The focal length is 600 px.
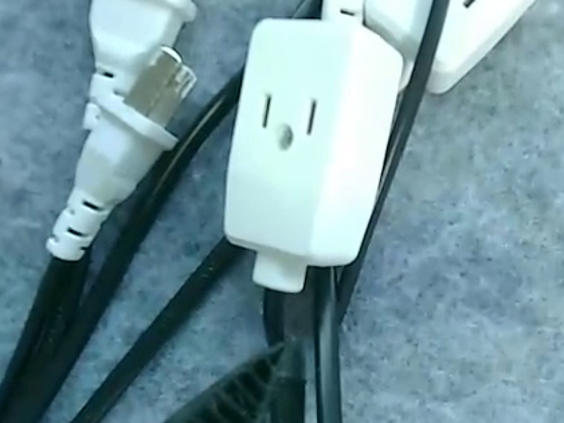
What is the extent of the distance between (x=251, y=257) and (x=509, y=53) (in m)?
0.083

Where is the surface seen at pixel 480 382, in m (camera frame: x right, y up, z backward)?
(0.048, -0.041, -0.140)

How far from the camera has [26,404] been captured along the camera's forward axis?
145 mm

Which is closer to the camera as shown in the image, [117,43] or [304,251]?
[304,251]

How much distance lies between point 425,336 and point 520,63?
0.073m

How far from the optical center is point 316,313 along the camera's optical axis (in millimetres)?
133

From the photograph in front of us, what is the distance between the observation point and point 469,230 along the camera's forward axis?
14.6cm

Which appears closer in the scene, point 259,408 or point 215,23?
point 259,408

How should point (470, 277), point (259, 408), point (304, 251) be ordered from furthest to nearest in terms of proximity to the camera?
1. point (470, 277)
2. point (304, 251)
3. point (259, 408)

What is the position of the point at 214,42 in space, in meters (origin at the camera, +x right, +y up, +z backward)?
(-0.017, 0.042, -0.158)

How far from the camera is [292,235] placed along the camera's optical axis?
0.407 feet

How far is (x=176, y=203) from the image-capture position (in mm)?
152

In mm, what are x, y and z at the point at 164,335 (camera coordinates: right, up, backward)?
(-28, -29, -146)

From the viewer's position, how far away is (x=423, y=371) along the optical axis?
0.464 feet

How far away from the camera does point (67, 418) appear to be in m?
0.147

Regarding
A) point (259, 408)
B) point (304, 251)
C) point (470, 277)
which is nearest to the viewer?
point (259, 408)

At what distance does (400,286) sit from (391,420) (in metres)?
0.032

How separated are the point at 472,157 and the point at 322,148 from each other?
46 millimetres

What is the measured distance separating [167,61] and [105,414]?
0.271ft

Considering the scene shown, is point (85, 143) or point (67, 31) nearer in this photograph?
point (85, 143)

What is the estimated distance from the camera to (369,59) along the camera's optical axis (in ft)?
0.400

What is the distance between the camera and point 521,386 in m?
0.139

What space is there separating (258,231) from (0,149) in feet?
0.237
